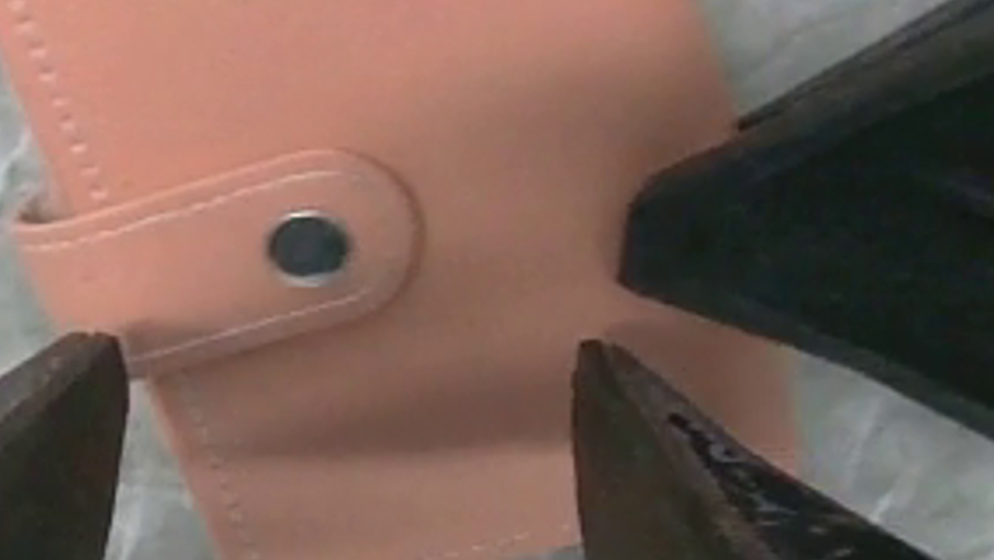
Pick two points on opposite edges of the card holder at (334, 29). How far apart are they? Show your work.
Physical span ≈ 8.4 cm
Edge pixels: (23, 255), (712, 44)
Span in the image = √((712 - 23)² + (255 - 44)²) = 721 px
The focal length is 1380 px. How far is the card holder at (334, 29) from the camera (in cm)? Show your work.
Depth = focal length · physical span / span in the image = 1380 · 8.4 / 721 = 16.1 cm
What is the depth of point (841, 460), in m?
0.206
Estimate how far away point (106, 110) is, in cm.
15.3
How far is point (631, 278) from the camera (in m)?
0.162
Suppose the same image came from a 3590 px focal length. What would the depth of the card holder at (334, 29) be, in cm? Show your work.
Depth = focal length · physical span / span in the image = 3590 · 8.4 / 721 = 41.8 cm
